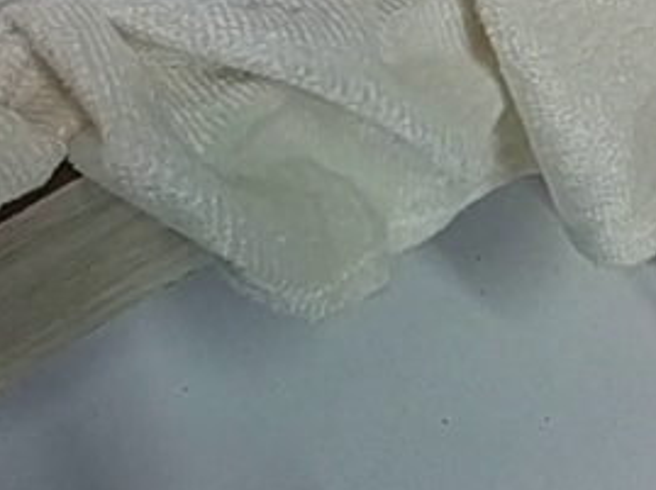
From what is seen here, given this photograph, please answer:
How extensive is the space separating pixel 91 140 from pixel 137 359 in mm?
151

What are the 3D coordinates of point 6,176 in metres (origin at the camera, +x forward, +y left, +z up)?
(0.126, 0.051, 0.011)

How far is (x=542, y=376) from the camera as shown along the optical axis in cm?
25.6

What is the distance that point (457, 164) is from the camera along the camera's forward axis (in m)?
0.159

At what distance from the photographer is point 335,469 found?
9.67 inches

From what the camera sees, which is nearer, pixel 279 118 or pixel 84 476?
pixel 279 118

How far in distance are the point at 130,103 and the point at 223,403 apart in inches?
5.83

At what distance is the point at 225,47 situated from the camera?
13.6cm

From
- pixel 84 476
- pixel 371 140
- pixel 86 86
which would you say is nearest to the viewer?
pixel 86 86

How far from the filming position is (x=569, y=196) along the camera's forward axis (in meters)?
0.172

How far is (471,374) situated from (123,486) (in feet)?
0.379

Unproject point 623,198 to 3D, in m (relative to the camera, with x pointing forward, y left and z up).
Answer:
(0.175, -0.065, 0.011)

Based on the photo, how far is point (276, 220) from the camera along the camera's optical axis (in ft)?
0.466

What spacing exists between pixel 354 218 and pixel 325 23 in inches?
1.42

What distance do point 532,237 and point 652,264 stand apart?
43 mm

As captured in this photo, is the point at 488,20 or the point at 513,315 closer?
the point at 488,20

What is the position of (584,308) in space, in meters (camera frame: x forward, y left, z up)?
(0.266, -0.085, -0.020)

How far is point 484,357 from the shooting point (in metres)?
0.260

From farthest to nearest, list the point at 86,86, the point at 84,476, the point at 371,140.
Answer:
1. the point at 84,476
2. the point at 371,140
3. the point at 86,86

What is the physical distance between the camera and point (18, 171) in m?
0.126

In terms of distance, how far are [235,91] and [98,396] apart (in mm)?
154

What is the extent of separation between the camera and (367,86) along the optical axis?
14.7 centimetres
